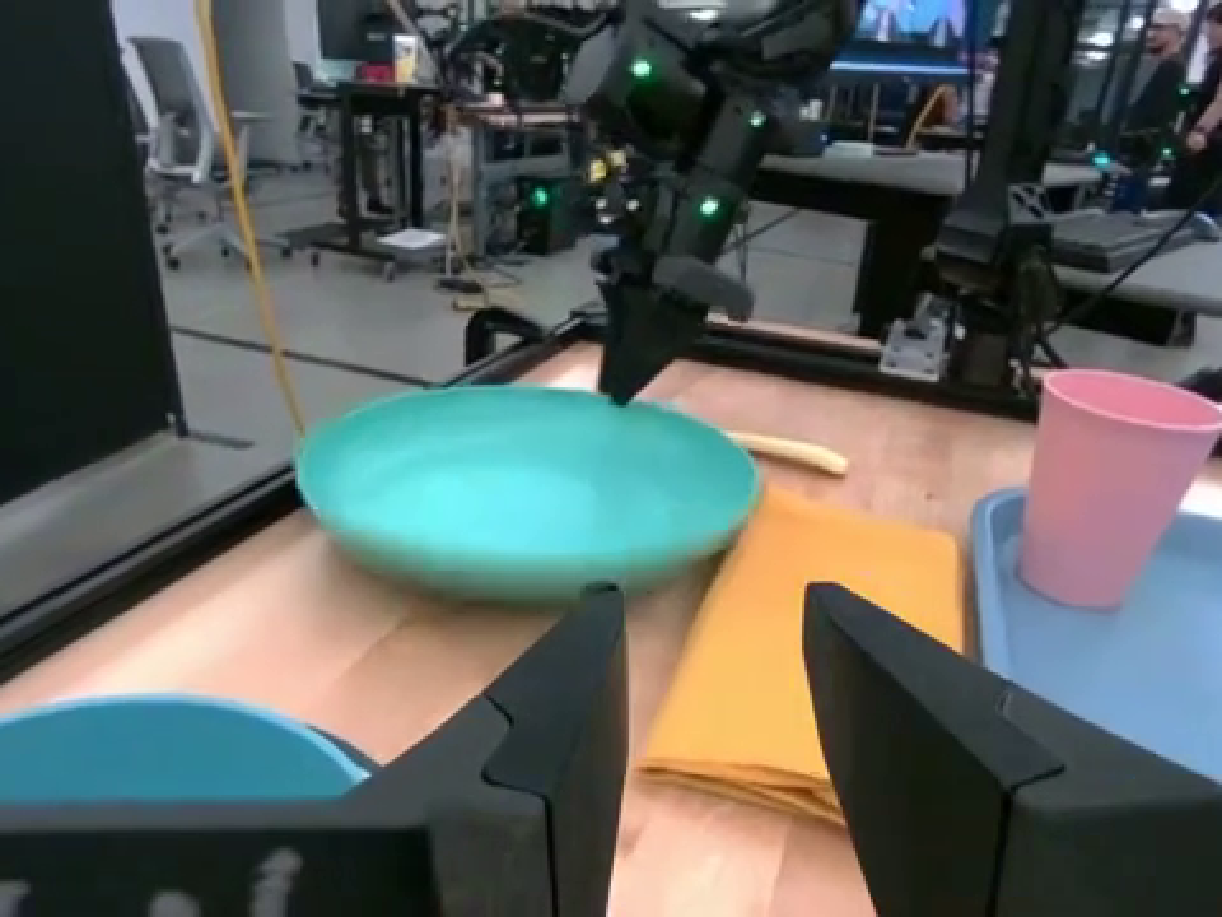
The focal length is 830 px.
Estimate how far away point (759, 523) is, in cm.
45.5
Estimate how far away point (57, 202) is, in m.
1.95
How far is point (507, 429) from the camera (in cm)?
54.8
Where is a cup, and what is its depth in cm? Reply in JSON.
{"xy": [1126, 434], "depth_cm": 37.6}
